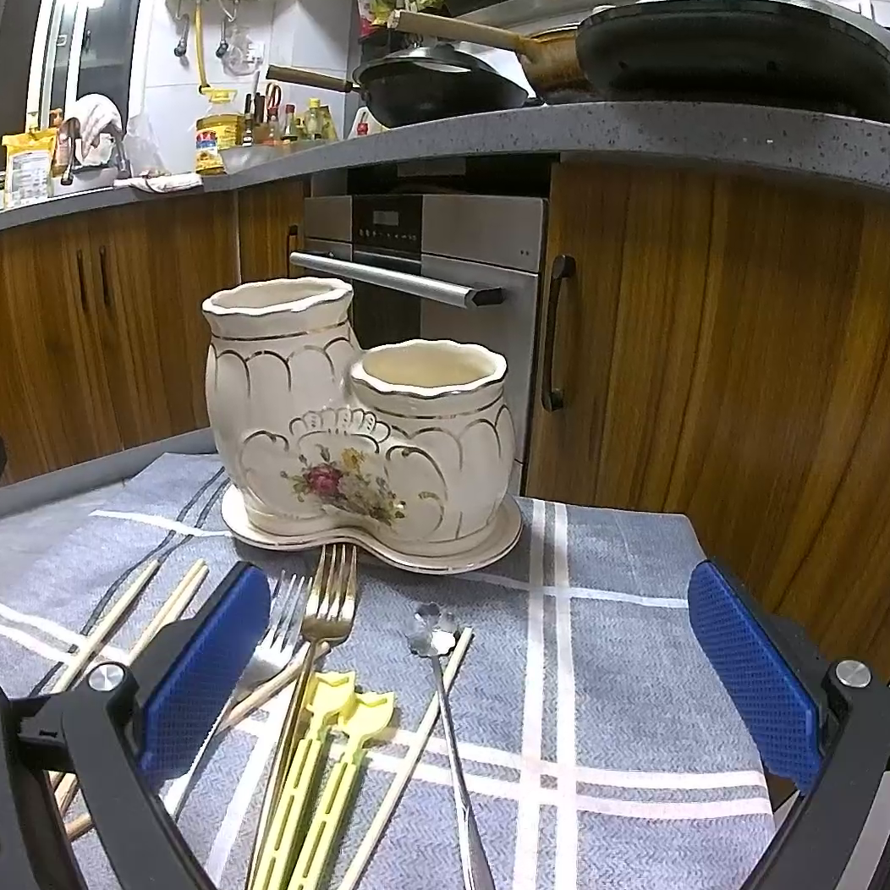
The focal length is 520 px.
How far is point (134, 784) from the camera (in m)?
0.043
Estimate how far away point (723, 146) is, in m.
0.293
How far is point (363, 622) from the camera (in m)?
0.256
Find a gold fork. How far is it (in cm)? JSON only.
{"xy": [325, 614], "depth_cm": 25.6}
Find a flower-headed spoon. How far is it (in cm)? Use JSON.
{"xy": [463, 790], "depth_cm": 16.9}
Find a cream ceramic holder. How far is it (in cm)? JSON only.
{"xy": [354, 445], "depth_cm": 25.3}
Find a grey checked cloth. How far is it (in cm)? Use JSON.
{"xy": [608, 682], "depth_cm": 22.2}
